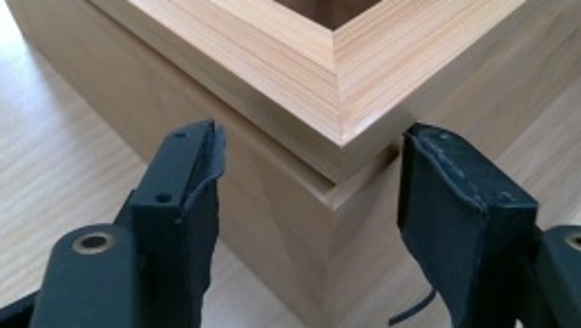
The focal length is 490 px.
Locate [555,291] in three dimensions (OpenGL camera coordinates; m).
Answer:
(0.033, -0.016, -0.063)

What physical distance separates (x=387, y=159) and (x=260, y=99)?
0.091 ft

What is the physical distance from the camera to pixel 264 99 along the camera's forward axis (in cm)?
8.6

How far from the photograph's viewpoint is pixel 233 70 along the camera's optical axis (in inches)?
3.50

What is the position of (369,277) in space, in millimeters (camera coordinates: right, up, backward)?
(24, -35, -154)

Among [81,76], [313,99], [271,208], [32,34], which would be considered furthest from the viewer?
[32,34]

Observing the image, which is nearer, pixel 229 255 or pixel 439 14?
pixel 439 14

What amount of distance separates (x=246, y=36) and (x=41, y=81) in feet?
0.594

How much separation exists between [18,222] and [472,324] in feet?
0.556

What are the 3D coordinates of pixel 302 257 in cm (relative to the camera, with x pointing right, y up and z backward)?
(0.3, -2.2, -11.5)

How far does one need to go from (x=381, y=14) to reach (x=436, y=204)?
4.1cm

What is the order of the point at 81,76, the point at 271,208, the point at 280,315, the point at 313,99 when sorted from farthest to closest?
the point at 81,76 → the point at 280,315 → the point at 271,208 → the point at 313,99

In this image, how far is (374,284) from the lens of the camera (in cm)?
16.2

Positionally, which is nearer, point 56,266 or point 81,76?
point 56,266

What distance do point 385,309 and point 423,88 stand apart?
9.6 centimetres

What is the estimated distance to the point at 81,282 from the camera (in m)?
0.060

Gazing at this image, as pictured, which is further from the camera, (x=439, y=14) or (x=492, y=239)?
(x=439, y=14)

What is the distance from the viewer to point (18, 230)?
0.592 ft

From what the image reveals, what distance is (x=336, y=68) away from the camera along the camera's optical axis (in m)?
0.089

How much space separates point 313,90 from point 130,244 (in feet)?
0.133

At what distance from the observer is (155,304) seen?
7.4cm

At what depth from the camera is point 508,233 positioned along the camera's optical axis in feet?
0.231

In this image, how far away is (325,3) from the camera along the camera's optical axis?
18.1 centimetres
